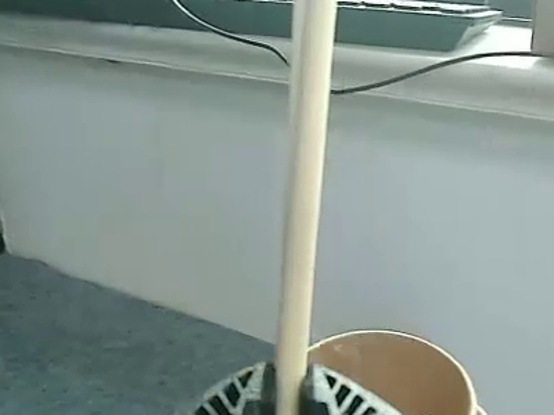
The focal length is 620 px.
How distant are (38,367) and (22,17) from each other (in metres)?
0.300

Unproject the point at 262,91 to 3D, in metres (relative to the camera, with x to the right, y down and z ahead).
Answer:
(-0.010, -0.087, 0.485)

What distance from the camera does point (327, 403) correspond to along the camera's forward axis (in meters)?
0.113

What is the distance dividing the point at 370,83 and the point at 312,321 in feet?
0.728

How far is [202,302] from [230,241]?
81 millimetres

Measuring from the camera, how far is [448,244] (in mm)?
443

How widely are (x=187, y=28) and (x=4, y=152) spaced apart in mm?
300

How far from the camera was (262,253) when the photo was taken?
1.776 ft

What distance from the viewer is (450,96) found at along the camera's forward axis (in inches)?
15.03

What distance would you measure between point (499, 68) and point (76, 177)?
0.426 metres

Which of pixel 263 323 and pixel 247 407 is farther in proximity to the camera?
pixel 263 323

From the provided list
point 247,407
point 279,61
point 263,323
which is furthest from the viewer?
point 263,323

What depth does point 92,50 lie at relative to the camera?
0.539 meters

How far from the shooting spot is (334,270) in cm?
50.4

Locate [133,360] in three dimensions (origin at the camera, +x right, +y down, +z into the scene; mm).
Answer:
(-123, 133, 546)

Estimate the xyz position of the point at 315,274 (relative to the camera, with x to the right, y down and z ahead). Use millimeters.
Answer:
(31, 56, 517)

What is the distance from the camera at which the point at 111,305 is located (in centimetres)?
63.2

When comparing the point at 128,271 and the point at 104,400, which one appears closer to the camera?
the point at 104,400

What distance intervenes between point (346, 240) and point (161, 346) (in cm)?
20.1

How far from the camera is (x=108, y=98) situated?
1.882 feet

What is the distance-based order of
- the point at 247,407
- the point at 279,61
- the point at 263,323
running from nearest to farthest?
the point at 247,407, the point at 279,61, the point at 263,323

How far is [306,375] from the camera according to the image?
125 millimetres

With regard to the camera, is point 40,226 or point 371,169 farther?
point 40,226
